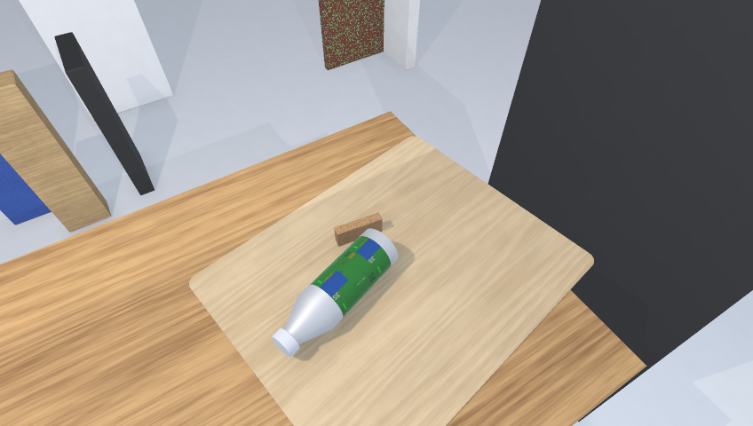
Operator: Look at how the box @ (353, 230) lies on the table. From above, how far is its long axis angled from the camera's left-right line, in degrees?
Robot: 24
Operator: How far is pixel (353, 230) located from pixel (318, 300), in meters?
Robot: 0.125
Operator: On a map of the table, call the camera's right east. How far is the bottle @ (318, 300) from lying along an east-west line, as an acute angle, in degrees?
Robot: 51
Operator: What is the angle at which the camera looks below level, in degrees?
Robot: 51
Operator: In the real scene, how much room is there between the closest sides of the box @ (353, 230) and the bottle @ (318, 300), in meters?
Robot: 0.013
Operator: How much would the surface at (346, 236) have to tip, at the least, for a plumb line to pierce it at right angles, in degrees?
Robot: 89
